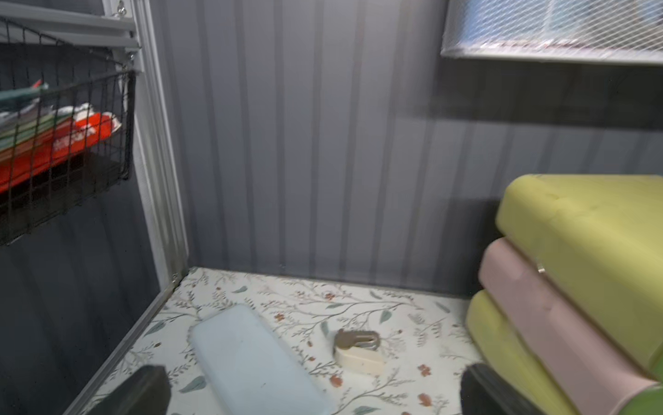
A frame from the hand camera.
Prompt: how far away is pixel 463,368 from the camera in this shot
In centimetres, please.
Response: It's 42.3 centimetres away.

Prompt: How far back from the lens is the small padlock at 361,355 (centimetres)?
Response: Somewhere near 39.8 centimetres.

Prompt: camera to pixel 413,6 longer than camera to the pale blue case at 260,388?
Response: Yes

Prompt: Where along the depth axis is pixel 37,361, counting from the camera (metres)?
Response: That's 0.327 metres.

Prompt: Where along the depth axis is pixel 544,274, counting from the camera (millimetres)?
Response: About 328 millimetres from the camera.

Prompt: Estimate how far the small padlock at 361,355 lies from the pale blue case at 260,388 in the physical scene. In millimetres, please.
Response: They're about 130 millimetres apart.

